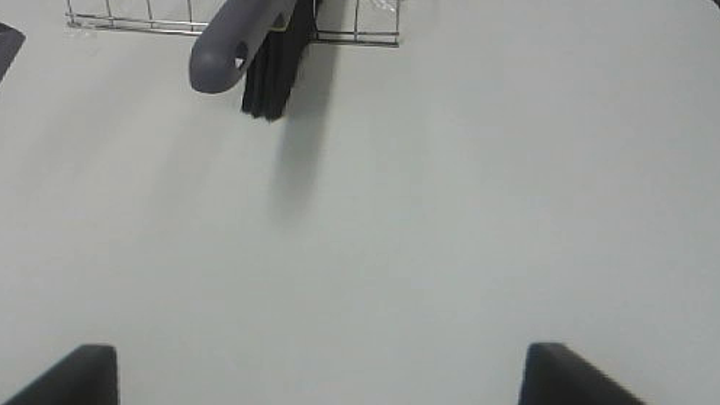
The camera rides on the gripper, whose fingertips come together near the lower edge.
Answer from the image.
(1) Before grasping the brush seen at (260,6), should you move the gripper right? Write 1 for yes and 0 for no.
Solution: 0
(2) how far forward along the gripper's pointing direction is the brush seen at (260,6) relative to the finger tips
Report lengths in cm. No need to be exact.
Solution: 37 centimetres
